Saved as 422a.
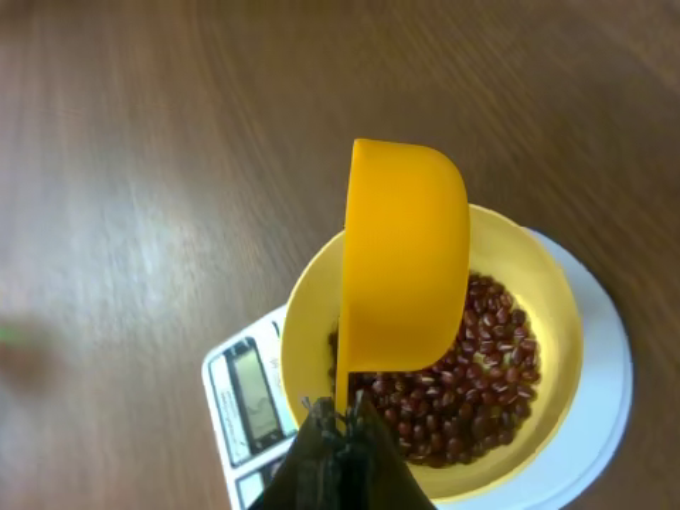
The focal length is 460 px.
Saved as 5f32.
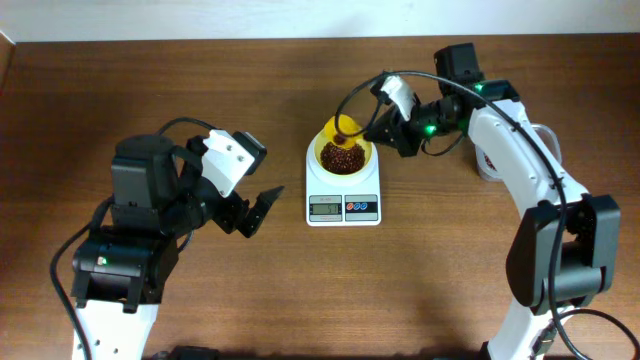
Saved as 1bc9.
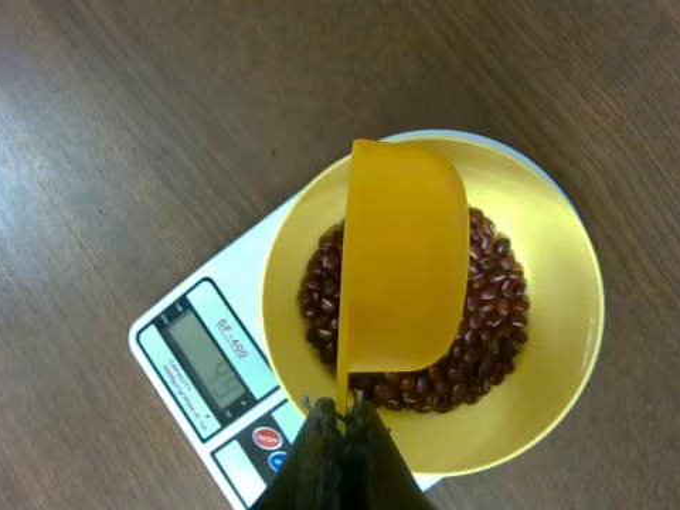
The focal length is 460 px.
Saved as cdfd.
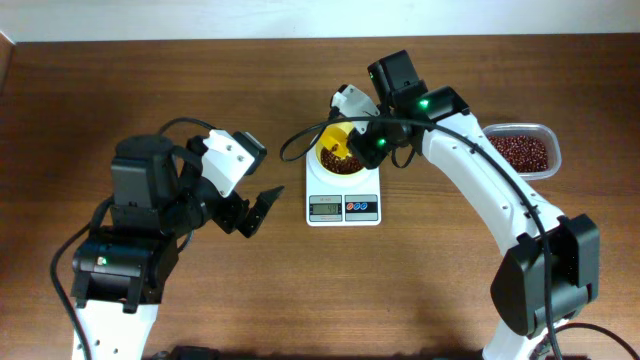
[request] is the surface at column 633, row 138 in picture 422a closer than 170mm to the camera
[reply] no
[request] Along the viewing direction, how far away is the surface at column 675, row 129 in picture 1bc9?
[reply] 235mm
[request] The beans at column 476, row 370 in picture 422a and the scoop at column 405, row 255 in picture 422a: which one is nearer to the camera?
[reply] the scoop
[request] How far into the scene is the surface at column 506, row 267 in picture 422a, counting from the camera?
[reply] 202mm
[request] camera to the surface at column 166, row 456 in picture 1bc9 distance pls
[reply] 255mm
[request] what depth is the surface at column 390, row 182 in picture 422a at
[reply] 106mm
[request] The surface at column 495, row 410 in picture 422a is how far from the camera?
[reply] 192mm
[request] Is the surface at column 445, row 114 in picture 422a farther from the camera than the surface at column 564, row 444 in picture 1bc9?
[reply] yes
